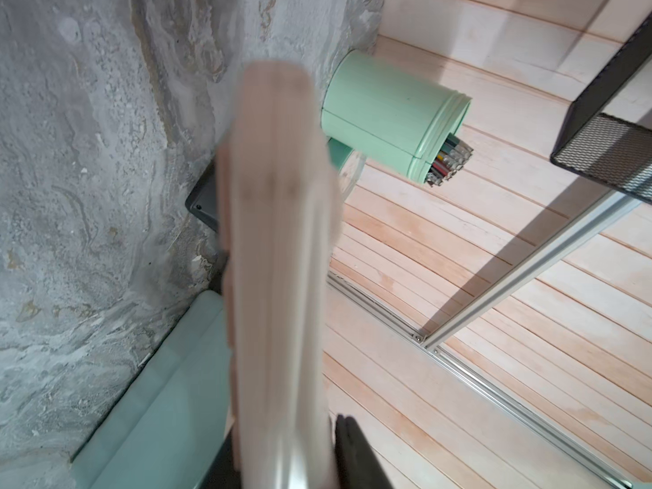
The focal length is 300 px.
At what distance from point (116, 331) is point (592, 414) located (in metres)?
1.020

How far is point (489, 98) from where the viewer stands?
46.3 centimetres

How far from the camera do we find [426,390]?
0.903 metres

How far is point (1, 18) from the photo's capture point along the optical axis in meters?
0.117

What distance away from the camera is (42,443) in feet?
0.803

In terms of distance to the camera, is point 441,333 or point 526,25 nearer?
point 526,25

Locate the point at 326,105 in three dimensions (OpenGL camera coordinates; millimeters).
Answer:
(-3, 167, -396)

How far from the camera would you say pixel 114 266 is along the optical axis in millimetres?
226

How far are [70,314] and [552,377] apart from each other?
3.122ft

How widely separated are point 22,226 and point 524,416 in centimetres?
112.3

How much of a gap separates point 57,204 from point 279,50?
0.218 m

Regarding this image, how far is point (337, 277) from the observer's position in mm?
1019

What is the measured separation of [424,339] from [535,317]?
315 millimetres

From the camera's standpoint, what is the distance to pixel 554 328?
26.23 inches

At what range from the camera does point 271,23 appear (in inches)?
10.00

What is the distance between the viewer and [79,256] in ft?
0.642

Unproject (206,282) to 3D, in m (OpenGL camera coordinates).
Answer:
(-0.152, -0.045, -0.362)

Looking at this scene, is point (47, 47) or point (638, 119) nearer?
point (47, 47)

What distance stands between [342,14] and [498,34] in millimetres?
208

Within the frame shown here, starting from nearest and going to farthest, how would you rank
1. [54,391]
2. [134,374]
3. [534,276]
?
[54,391] < [134,374] < [534,276]

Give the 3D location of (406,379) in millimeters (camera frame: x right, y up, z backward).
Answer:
(234, -383, -913)

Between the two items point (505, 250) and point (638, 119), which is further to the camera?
point (505, 250)

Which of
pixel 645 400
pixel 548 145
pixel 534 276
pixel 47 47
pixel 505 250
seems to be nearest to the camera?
pixel 47 47
